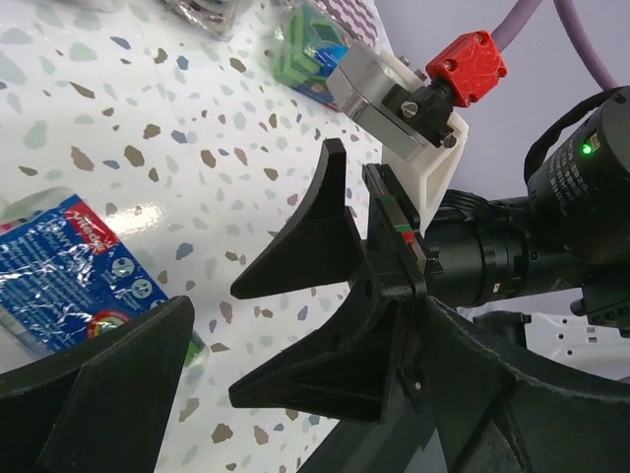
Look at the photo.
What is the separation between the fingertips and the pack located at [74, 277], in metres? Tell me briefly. The pack located at [74, 277] lies roughly 0.135 metres from the fingertips.
